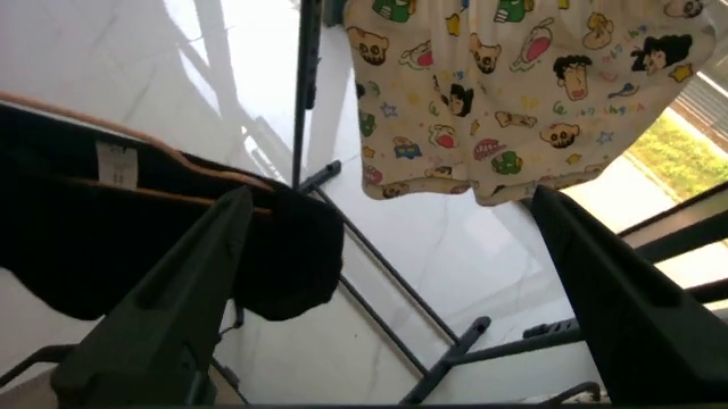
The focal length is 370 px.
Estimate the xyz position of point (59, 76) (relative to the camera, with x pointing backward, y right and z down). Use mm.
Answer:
(-1285, -1077, -459)

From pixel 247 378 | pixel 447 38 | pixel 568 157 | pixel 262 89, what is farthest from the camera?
pixel 262 89

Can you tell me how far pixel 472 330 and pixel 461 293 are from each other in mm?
132

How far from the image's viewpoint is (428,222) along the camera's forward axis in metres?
1.422

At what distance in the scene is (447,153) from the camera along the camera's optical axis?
0.604 m

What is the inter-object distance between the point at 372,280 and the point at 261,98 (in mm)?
839

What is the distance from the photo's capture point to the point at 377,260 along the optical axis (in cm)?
132.0

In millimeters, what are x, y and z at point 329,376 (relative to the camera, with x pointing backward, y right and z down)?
(-1127, -101, 530)

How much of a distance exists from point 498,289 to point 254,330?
0.878m

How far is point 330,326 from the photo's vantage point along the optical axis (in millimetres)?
1190

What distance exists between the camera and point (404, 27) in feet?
1.364

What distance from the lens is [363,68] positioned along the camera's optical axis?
0.465 meters

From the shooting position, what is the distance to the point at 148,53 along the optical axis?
144.7cm

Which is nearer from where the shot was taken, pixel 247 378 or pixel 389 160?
pixel 389 160

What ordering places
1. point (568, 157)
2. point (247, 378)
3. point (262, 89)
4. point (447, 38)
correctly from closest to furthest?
point (447, 38), point (568, 157), point (247, 378), point (262, 89)

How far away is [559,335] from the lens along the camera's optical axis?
658 mm

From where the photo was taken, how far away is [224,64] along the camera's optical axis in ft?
4.922

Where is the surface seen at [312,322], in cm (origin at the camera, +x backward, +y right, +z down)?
(-117.9, -16.0, 37.6)

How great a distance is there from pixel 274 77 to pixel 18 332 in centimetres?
117.3

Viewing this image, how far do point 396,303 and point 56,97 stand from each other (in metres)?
1.377

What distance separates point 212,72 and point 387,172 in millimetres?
1155

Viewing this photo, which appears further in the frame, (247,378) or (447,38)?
(247,378)
